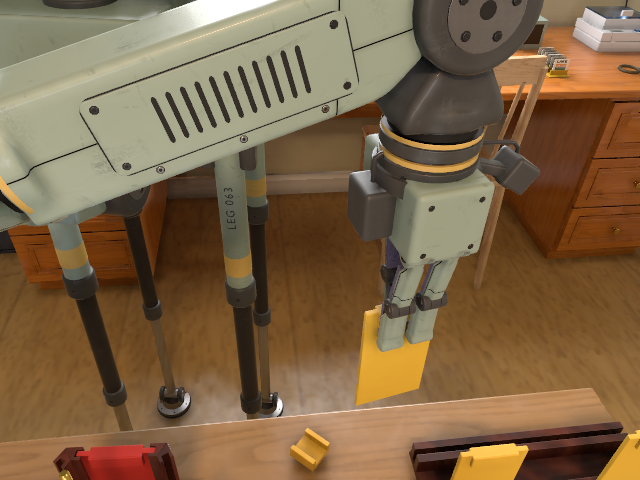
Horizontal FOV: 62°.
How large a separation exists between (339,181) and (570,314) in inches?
44.05

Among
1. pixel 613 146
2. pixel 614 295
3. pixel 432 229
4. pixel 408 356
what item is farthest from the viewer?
pixel 614 295

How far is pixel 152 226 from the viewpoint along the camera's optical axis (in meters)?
1.96

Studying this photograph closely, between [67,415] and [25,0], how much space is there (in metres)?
1.29

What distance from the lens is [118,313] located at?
1.85 m

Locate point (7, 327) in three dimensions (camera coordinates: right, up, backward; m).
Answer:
(-1.047, -0.293, -1.784)

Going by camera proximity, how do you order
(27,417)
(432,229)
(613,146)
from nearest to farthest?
1. (432,229)
2. (27,417)
3. (613,146)

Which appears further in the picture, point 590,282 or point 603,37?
point 590,282

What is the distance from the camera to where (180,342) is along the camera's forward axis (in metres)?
1.76

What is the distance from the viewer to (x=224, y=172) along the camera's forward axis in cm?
76.1

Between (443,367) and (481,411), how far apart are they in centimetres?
108.9

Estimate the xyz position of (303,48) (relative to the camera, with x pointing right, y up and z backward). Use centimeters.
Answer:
(-0.8, 8.9, -24.8)

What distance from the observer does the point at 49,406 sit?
5.096 feet

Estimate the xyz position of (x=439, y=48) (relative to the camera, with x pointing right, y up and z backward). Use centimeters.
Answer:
(5.8, 9.3, -25.9)

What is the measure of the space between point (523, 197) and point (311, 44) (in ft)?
7.26

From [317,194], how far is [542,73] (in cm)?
120.5

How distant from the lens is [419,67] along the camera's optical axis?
28.9 cm

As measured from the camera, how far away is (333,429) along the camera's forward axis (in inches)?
24.95

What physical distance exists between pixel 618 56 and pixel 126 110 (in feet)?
6.81

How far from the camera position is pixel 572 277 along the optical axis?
2.08 meters

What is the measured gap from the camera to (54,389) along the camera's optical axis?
1.60 m

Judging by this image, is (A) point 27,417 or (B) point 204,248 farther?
(B) point 204,248

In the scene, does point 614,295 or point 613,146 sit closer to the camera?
point 613,146
